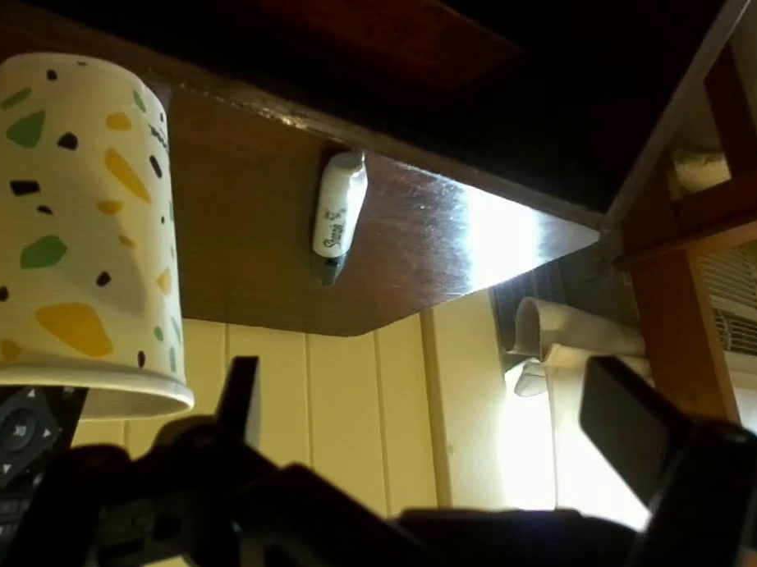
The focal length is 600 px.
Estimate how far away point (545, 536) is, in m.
0.091
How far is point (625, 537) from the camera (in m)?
0.090
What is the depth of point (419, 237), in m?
0.349
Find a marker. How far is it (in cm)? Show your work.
Position in the image: (342, 204)
Edge pixels: (316, 213), (357, 220)
Span in the image = √((357 − 316)² + (220 − 213)²) = 42 px
Physical span ≈ 2.0 cm
Depth = focal length × physical span ÷ span in the image = 600 × 2.0 ÷ 42 = 28.6 cm
